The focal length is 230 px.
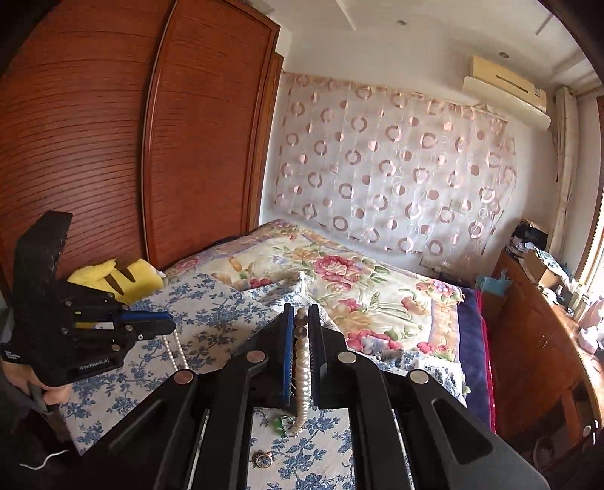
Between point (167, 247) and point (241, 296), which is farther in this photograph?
point (167, 247)

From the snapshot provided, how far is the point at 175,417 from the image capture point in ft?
0.157

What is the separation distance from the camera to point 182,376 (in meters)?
0.064

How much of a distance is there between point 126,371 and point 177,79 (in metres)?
1.020

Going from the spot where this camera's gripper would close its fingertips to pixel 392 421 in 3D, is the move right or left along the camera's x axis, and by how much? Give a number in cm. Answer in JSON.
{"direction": "right", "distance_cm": 2.4}

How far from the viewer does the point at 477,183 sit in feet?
4.840

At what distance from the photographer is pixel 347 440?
245 mm

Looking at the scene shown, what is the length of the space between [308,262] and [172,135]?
0.953 m

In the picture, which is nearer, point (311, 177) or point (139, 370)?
point (139, 370)

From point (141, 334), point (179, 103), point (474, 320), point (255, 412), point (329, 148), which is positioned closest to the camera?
point (141, 334)

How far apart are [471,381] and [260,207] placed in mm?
2437

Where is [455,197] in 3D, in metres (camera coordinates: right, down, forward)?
(1.318, -0.485, 1.624)

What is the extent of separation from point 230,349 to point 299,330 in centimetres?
31.3

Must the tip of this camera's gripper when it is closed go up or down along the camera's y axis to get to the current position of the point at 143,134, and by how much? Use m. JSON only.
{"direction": "up", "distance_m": 0.498}

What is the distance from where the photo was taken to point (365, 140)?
5.987 ft

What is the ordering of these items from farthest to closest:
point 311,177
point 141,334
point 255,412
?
point 311,177 → point 255,412 → point 141,334

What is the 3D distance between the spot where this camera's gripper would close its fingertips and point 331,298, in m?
0.906

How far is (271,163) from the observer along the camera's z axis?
229.6 centimetres

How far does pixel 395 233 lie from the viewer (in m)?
1.995

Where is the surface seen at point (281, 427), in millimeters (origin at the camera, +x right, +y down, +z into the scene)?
(-27, 241, 258)

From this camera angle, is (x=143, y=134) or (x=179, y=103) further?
(x=179, y=103)

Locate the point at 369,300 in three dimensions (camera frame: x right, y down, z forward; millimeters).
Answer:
(323, 221, 1050)

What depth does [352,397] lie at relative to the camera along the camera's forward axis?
0.065 m

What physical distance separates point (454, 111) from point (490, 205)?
33.79 inches

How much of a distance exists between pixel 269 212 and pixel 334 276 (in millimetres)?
1522

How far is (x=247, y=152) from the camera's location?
127.5 centimetres

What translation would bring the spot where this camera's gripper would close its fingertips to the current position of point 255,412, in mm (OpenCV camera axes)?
(-66, 191, 144)
